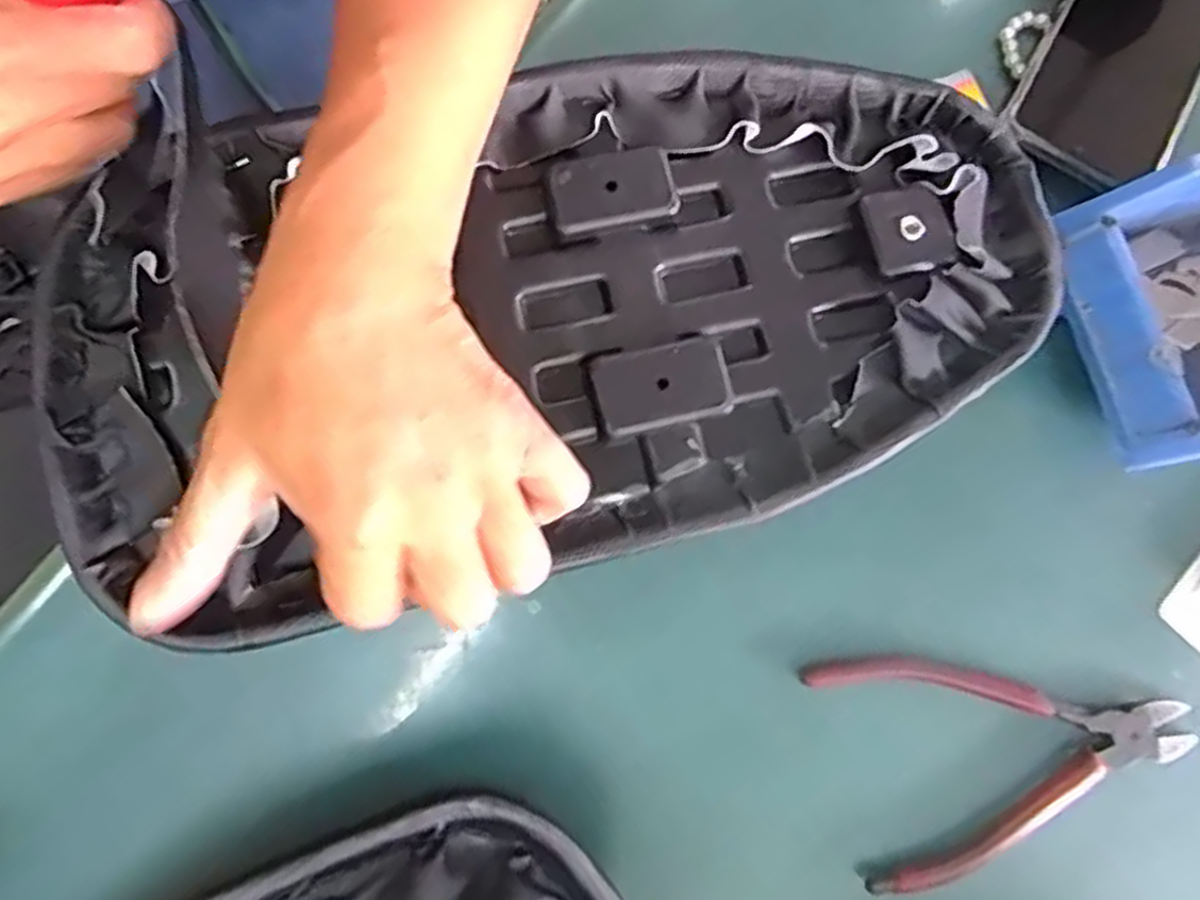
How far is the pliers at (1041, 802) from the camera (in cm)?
35.2
